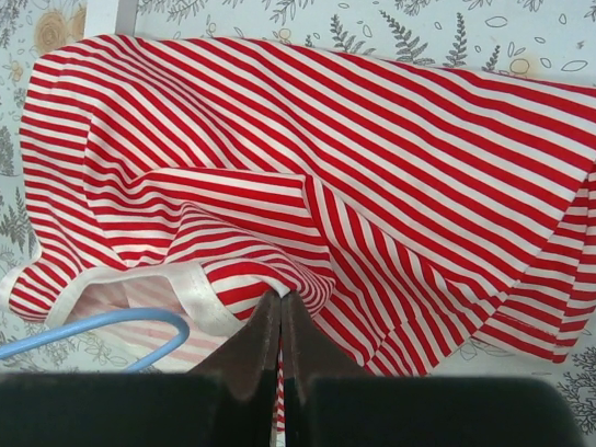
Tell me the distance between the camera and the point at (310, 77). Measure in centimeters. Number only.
26.0
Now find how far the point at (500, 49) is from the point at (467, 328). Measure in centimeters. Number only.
15.0
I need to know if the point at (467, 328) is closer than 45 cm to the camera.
yes
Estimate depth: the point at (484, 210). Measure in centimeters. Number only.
21.6
